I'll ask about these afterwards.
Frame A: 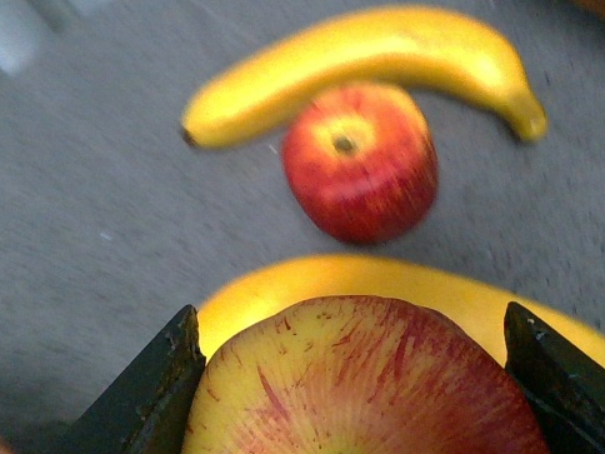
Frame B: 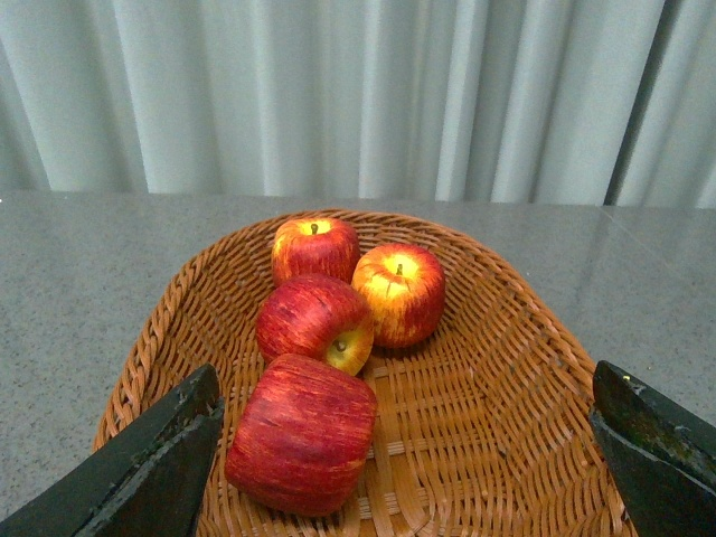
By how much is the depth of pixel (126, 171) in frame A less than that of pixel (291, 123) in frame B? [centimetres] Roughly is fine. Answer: 28 centimeters
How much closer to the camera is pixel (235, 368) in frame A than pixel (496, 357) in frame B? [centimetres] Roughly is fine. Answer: 21 centimeters
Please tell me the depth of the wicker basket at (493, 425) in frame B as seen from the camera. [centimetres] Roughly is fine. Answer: around 27 centimeters
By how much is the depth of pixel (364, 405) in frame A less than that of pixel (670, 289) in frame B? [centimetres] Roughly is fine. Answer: 36 centimeters
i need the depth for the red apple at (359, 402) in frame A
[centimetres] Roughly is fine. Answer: around 7 centimeters
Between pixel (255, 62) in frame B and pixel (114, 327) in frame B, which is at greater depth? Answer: pixel (255, 62) in frame B
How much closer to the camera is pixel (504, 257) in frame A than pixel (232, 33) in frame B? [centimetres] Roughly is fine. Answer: 32 centimeters
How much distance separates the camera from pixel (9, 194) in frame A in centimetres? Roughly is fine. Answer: around 33 centimeters
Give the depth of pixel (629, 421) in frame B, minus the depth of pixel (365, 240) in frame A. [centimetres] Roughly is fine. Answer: -14 centimeters
